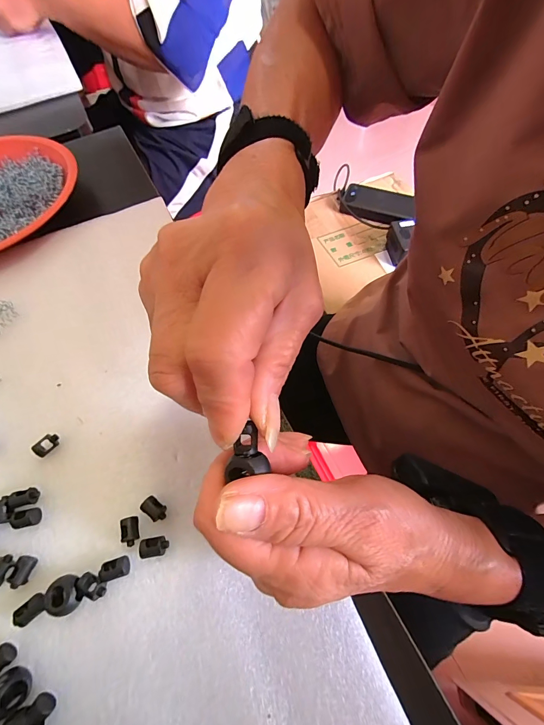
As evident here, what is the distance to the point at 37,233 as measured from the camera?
30.4 cm

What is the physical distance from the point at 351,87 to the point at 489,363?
0.710 ft

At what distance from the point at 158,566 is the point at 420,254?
10.21 inches

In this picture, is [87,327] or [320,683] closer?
[320,683]

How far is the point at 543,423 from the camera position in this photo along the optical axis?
0.20 meters

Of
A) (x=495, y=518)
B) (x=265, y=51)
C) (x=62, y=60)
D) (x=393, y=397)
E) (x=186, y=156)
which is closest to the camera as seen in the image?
(x=495, y=518)

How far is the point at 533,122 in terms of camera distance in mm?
160

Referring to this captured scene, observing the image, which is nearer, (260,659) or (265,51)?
(260,659)

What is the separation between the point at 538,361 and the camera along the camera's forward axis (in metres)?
0.19

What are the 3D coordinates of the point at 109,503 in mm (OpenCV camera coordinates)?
(-98, 85, 199)

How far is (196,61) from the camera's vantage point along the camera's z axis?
567mm

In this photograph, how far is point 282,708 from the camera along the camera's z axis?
0.15 meters

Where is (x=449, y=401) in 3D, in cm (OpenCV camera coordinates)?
(14.9, 3.3, 27.8)

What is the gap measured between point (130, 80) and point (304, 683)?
97.9 cm

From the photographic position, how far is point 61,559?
0.18 m

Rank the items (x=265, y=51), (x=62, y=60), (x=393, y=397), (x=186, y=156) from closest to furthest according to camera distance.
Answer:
(x=265, y=51), (x=393, y=397), (x=62, y=60), (x=186, y=156)

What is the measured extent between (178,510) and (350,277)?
528 millimetres

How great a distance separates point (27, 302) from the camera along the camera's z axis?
0.898 feet

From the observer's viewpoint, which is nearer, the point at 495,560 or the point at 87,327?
the point at 495,560

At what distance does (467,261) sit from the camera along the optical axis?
0.687ft

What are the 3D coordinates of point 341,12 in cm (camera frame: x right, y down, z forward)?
(4.4, -22.0, 20.9)

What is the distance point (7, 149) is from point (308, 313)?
0.44 metres

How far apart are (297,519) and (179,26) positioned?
0.72 meters
